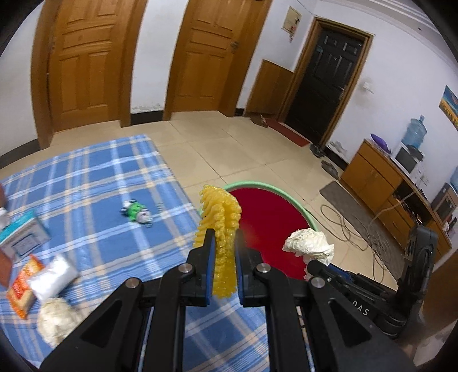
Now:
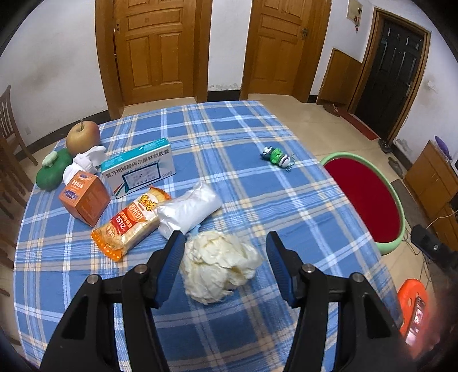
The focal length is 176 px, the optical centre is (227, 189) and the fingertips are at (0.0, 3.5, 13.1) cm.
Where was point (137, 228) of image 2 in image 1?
[26, 294]
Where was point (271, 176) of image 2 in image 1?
[129, 236]
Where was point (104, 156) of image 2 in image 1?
[6, 218]
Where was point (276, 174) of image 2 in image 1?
[134, 232]
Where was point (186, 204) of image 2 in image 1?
[44, 277]
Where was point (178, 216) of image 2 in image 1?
[39, 288]
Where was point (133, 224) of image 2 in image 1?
[24, 291]
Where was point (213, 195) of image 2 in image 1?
[67, 266]
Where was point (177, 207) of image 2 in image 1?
[38, 281]
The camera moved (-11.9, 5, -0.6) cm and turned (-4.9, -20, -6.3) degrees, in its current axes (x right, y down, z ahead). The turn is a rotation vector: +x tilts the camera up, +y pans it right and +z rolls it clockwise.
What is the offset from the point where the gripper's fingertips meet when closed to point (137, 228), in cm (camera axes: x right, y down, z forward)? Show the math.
In image 1: (26, 294)
Lens distortion: too large to triangulate
Estimated depth ≈ 15.4 cm
Right of the camera ≈ -8.8 cm
Down from the camera ≈ 3.8 cm
From the fingertips = (right, down, depth) - fingertips = (-8.8, 3.8, 15.4) - (0.0, 3.5, 13.1) = (-8.8, 0.3, 2.3) cm
Between the fingers? no
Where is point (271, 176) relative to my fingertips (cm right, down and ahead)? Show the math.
In image 1: (129, 236)
Lens distortion: too large to triangulate
Estimated depth ≈ 24.0 cm
Right of the camera ≈ 6.2 cm
Down from the camera ≈ -1.8 cm
From the fingertips = (right, down, depth) - fingertips = (6.2, -1.8, 24.0) - (0.0, 3.5, 13.1) = (6.2, -5.3, 10.9) cm
Between the fingers? no
